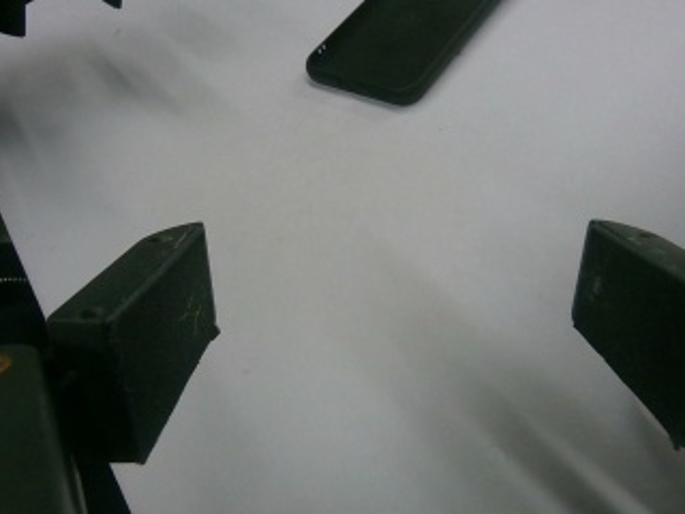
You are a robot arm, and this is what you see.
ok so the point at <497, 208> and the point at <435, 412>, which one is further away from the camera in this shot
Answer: point at <497, 208>
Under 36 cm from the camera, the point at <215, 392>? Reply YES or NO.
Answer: YES
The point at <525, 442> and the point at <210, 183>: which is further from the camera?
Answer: point at <210, 183>
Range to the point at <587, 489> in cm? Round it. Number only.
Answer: 13
